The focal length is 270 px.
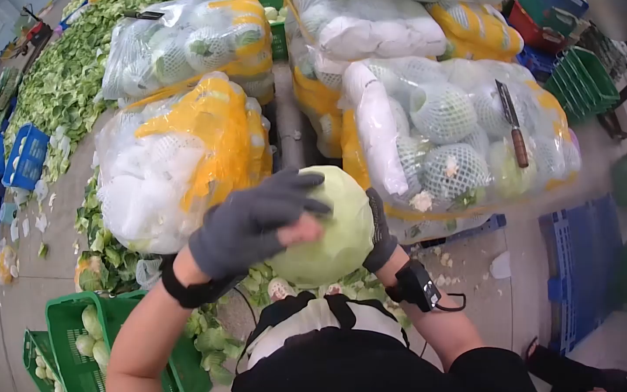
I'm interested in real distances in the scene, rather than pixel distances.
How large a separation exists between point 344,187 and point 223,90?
636 millimetres

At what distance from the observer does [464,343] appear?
27.9cm

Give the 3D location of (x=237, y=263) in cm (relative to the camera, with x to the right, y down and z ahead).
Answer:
(-6.8, 6.1, 22.8)

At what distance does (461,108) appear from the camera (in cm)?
53.9

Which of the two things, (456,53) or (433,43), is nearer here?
(433,43)

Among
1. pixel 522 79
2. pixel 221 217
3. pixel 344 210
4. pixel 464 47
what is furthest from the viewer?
pixel 464 47

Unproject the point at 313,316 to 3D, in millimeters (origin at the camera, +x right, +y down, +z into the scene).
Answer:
(2, 205, 426)

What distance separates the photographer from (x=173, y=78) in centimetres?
81.2

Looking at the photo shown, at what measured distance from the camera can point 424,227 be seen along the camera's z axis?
1003 millimetres

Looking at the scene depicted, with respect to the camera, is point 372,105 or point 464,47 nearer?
point 372,105

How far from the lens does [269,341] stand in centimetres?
41.7

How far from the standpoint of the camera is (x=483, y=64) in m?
0.657

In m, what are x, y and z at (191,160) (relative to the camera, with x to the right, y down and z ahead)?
(-0.341, -0.105, 0.697)

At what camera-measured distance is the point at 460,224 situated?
1.023 metres

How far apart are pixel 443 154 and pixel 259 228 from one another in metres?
0.499

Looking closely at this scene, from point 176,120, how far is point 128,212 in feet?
1.080

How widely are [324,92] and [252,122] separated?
0.298 meters

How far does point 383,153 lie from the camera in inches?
23.34

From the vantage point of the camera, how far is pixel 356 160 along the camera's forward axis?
867mm

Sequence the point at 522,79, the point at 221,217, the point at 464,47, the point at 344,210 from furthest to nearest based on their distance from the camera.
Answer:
the point at 464,47 > the point at 522,79 > the point at 344,210 > the point at 221,217

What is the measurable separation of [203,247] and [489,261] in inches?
64.89

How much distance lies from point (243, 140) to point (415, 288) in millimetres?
655

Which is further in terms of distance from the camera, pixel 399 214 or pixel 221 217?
pixel 399 214
